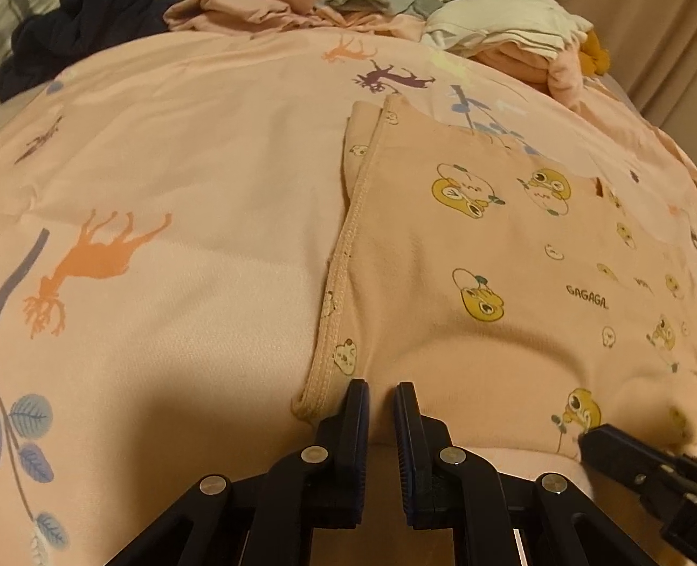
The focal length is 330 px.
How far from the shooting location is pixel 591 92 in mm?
462

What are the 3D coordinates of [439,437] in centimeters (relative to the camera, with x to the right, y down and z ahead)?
(2.4, 4.2, 8.0)

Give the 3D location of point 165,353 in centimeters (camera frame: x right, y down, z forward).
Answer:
(-6.6, 2.4, 10.4)

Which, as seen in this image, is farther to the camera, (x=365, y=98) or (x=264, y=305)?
(x=365, y=98)

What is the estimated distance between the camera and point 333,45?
0.338 m

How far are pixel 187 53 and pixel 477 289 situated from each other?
1.230ft

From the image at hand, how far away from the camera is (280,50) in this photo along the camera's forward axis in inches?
11.78

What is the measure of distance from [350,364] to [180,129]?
19.1 cm

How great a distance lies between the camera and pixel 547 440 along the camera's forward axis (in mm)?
107

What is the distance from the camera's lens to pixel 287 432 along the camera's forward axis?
98 mm

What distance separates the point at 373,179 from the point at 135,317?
0.125 m

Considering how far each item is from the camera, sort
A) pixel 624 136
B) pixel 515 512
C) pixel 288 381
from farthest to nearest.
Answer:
pixel 624 136
pixel 288 381
pixel 515 512

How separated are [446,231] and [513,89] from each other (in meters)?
0.408

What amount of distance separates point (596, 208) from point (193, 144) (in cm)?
30.2

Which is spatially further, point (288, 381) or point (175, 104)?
point (175, 104)

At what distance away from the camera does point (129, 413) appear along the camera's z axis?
0.089 m

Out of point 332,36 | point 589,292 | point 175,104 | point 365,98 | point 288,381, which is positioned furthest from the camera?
point 332,36

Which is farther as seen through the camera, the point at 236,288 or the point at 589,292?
the point at 589,292

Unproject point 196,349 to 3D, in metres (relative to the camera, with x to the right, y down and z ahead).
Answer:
(-0.054, 0.022, 0.108)

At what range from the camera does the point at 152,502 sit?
0.243ft

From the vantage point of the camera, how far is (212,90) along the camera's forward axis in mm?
226

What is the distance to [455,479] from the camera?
0.063 metres

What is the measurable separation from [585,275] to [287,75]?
0.291 metres
